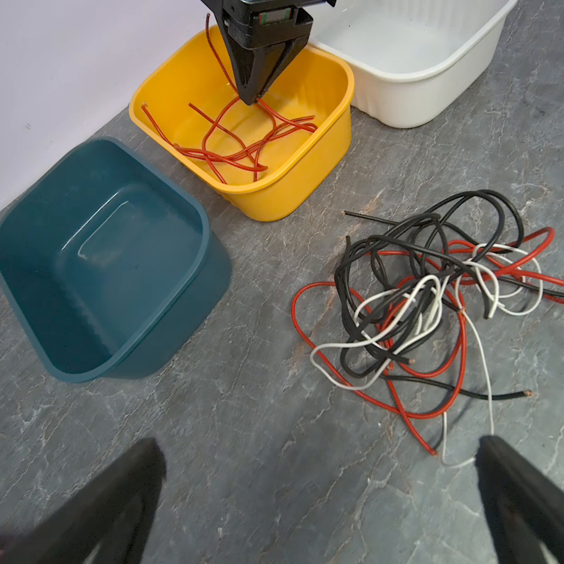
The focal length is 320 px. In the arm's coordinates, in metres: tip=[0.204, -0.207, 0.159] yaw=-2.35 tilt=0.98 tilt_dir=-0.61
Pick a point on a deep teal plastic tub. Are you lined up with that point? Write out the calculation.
Deep teal plastic tub: pixel (110, 261)
Going straight down, the gripper lands at: (361, 459)
Error right in the picture ~ -0.265 m
Error up in the picture ~ 0.184 m
Picture right, in the arm's axes = (cos(yaw), sin(yaw)) = (cos(-2.35), sin(-2.35)) = (-0.703, -0.711)
Picture up, in the arm's axes = (-sin(yaw), cos(yaw)) = (0.711, -0.703)
Move = error right * picture right + error up * picture up = -0.265 * (-0.703, -0.711) + 0.184 * (0.711, -0.703) = (0.317, 0.059) m
Target = tip + move = (0.204, -0.207) + (0.317, 0.059) = (0.521, -0.148) m
Distance to move = sqrt(0.317**2 + 0.059**2) = 0.322 m
Lined up (within 0.02 m)? 0.322 >= 0.02, so no
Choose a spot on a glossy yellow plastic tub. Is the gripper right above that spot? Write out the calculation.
Glossy yellow plastic tub: pixel (314, 87)
Going straight down, the gripper lands at: (361, 459)
Error right in the picture ~ -0.021 m
Error up in the picture ~ 0.330 m
Picture right, in the arm's axes = (cos(yaw), sin(yaw)) = (cos(-2.35), sin(-2.35)) = (-0.703, -0.711)
Picture up, in the arm's axes = (-sin(yaw), cos(yaw)) = (0.711, -0.703)
Move = error right * picture right + error up * picture up = -0.021 * (-0.703, -0.711) + 0.330 * (0.711, -0.703) = (0.249, -0.217) m
Target = tip + move = (0.204, -0.207) + (0.249, -0.217) = (0.453, -0.424) m
Distance to move = sqrt(0.249**2 + (-0.217)**2) = 0.330 m
Lined up (within 0.02 m)? 0.330 >= 0.02, so no
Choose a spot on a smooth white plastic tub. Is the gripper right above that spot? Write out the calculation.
Smooth white plastic tub: pixel (417, 48)
Going straight down, the gripper lands at: (361, 459)
Error right in the picture ~ 0.098 m
Error up in the picture ~ 0.396 m
Picture right, in the arm's axes = (cos(yaw), sin(yaw)) = (cos(-2.35), sin(-2.35)) = (-0.703, -0.711)
Picture up, in the arm's axes = (-sin(yaw), cos(yaw)) = (0.711, -0.703)
Move = error right * picture right + error up * picture up = 0.098 * (-0.703, -0.711) + 0.396 * (0.711, -0.703) = (0.213, -0.348) m
Target = tip + move = (0.204, -0.207) + (0.213, -0.348) = (0.417, -0.555) m
Distance to move = sqrt(0.213**2 + (-0.348)**2) = 0.408 m
Lined up (within 0.02 m)? 0.408 >= 0.02, so no
